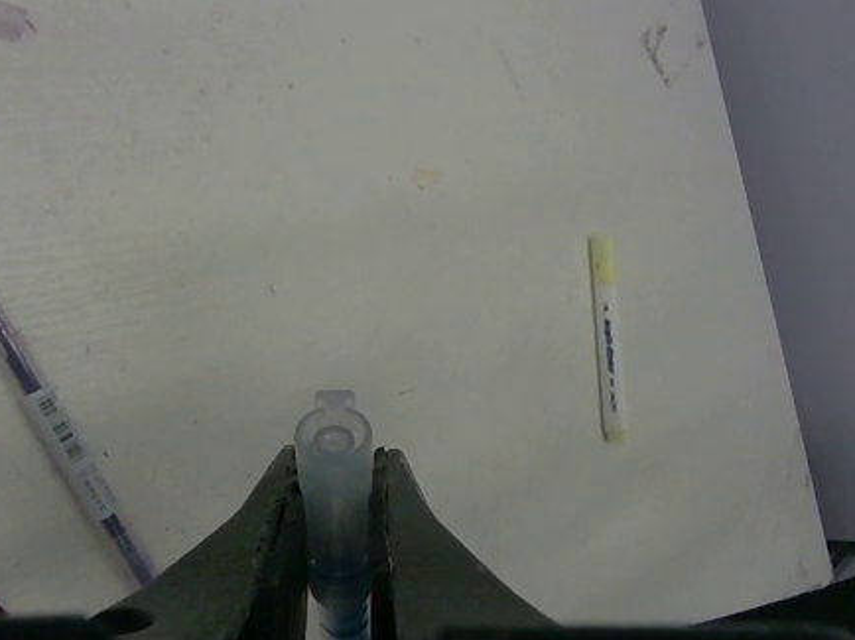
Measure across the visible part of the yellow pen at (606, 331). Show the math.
Physical size ~ 12.8 cm
Endpoints: (600, 234), (615, 443)
Size in pixels = sqrt((615 - 600)**2 + (443 - 234)**2) = 210 px
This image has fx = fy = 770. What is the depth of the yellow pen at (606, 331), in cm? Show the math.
Distance = focal length * physical size / size in pixels = 770 * 12.8 / 210 = 46.9 cm
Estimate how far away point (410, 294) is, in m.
0.369
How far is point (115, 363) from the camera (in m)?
0.273
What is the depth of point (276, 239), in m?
0.324
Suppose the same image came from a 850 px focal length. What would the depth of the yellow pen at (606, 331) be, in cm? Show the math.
Distance = focal length * physical size / size in pixels = 850 * 12.8 / 210 = 51.8 cm
